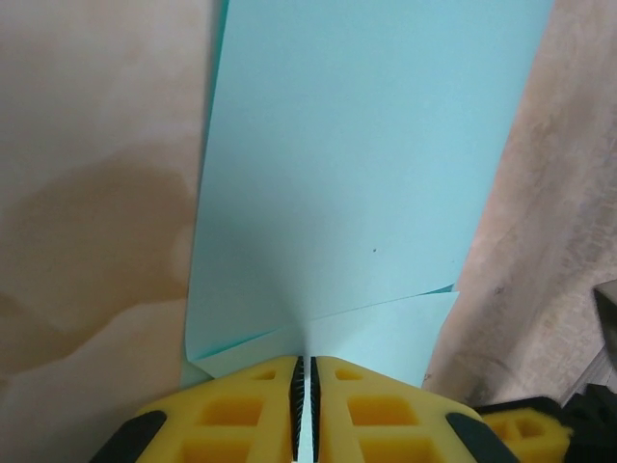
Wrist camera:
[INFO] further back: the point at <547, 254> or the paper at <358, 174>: The point at <547, 254>.
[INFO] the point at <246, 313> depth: 7.8 cm.
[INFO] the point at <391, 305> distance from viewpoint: 11.4 cm.
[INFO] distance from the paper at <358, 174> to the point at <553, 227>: 15.4 cm.
